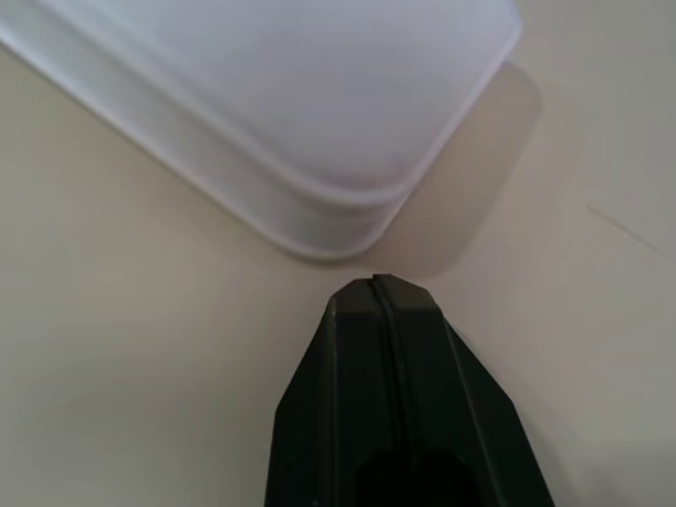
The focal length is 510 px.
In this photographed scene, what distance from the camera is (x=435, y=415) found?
6.0 cm

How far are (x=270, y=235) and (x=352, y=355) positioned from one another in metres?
0.036

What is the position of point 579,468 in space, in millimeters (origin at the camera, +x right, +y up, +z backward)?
(44, -39, -91)

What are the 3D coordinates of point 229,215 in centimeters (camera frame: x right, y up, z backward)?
(-2.1, 0.7, -9.7)

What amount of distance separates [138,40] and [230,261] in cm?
4.3

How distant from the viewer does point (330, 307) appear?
0.075m

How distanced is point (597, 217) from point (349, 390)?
0.281 feet

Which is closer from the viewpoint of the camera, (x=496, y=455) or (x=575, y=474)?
(x=496, y=455)

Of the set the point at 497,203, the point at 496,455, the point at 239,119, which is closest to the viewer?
the point at 496,455

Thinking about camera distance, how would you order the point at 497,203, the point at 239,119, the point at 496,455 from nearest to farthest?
the point at 496,455
the point at 239,119
the point at 497,203

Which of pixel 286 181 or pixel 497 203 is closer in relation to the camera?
pixel 286 181

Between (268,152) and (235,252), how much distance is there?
0.026m

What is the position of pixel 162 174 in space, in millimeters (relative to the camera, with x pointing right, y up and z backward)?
(-35, 16, -101)

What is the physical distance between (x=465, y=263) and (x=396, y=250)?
0.015 metres

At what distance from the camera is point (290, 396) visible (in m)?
0.065

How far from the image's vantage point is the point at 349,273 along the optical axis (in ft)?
0.327

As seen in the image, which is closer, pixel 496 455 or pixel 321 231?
pixel 496 455

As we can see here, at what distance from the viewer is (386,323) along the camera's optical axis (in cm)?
7.1

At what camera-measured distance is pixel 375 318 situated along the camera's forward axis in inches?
2.82

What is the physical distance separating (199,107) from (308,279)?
1.48 inches

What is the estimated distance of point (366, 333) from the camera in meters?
0.069

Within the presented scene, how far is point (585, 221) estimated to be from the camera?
0.386ft

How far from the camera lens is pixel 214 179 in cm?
9.6
